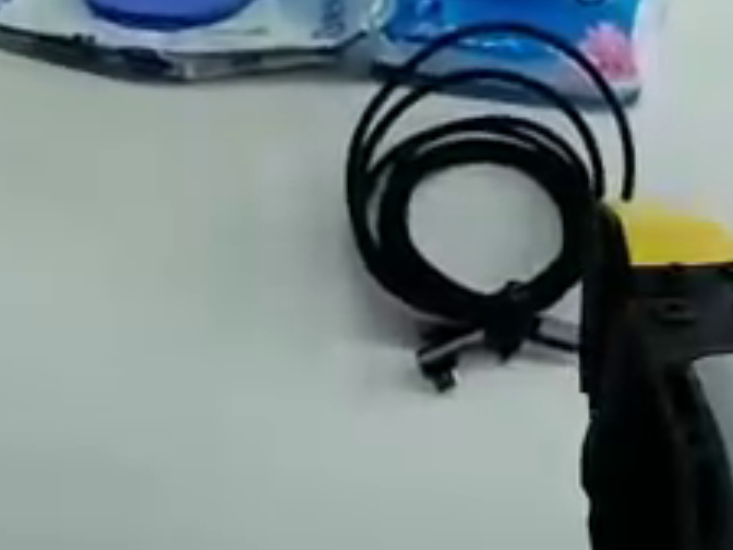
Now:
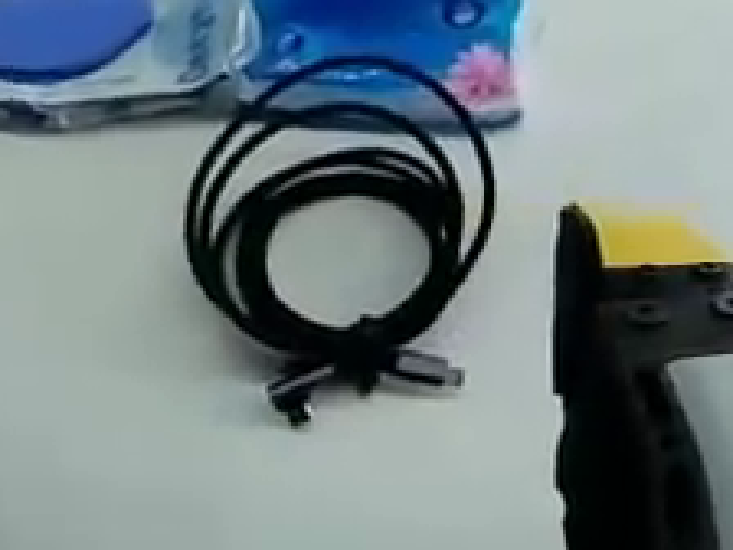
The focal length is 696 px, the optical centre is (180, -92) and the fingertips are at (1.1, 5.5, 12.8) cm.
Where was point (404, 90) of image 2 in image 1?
[547, 60]
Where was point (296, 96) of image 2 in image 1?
[442, 60]
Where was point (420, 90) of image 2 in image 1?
[564, 61]
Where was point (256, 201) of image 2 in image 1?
[398, 162]
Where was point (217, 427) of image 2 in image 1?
[359, 388]
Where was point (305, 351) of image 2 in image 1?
[456, 316]
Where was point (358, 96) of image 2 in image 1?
[502, 64]
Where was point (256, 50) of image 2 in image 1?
[393, 12]
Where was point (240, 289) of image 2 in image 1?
[386, 250]
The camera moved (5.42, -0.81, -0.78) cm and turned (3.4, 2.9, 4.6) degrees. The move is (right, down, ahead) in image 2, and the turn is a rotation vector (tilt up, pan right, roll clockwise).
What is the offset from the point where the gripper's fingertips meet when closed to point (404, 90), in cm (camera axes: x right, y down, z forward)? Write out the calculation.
Same point in image 1: (547, 60)
Lens distortion: too large to triangulate
Estimated depth: about 30.1 cm
Right of the camera: about 10.3 cm
Down from the camera: about 8.3 cm
From the fingertips = (right, down, depth) - fingertips = (10.3, 8.3, 30.1) - (1.1, 5.5, 12.8) = (9.2, 2.8, 17.3) cm
Would the fingertips close on that exact spot? no
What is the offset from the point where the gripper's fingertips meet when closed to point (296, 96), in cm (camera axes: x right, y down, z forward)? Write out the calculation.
Same point in image 1: (442, 60)
Lens distortion: too large to triangulate
Estimated depth: about 30.9 cm
Right of the camera: about 5.3 cm
Down from the camera: about 8.6 cm
From the fingertips = (right, down, depth) - fingertips = (5.3, 8.6, 30.9) - (1.1, 5.5, 12.8) = (4.2, 3.1, 18.1) cm
Would the fingertips close on that exact spot? no
